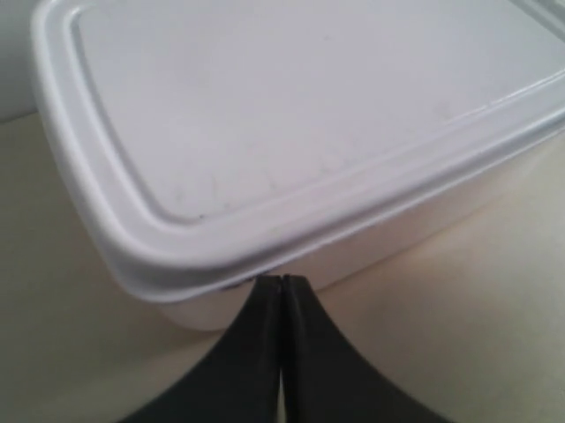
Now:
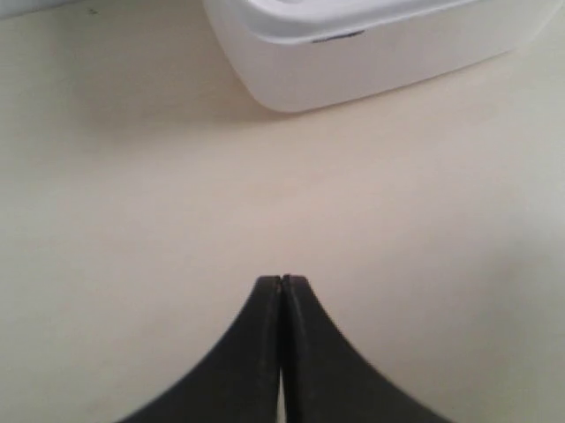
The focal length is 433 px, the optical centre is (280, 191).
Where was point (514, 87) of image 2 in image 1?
[490, 223]
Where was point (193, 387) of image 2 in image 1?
on the gripper
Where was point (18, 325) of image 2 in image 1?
out of view
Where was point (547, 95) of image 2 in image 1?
[532, 231]
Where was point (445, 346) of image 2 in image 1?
out of view
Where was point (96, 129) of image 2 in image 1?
out of view
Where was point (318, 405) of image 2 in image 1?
on the gripper
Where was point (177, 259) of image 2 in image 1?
out of view
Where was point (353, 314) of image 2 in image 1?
out of view
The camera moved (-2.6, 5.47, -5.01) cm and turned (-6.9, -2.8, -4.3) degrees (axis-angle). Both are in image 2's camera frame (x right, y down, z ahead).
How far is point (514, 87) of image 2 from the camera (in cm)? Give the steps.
Match in image 1: (490, 223)
Lens distortion: small
Corrected for the turn = (490, 223) rotated by (6.9, 2.8, 4.3) degrees = (515, 188)
Parallax in y = 188 − 87 = 101 px
Pixels from centre = 188 − 191 = -3 px
Depth = (focal length × move down − pixels from centre × move ahead) / parallax = (433 × 5.47 − (-3) × (-5.01)) / 101 = (2368.51 − 15.03) / 101 = 2353.48 / 101 = 23.3 cm
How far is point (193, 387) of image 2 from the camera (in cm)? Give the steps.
Match in image 1: it moves with the camera, so can't triangulate
Estimated depth ≈ 6.7 cm
